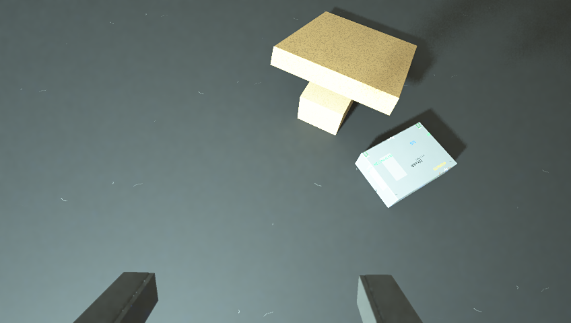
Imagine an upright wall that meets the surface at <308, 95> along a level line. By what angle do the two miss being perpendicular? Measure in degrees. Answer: 1
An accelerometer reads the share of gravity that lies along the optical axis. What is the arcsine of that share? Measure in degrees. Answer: 64
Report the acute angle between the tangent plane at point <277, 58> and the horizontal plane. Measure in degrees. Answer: 69
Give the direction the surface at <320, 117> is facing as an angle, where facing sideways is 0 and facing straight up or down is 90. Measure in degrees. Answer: 0
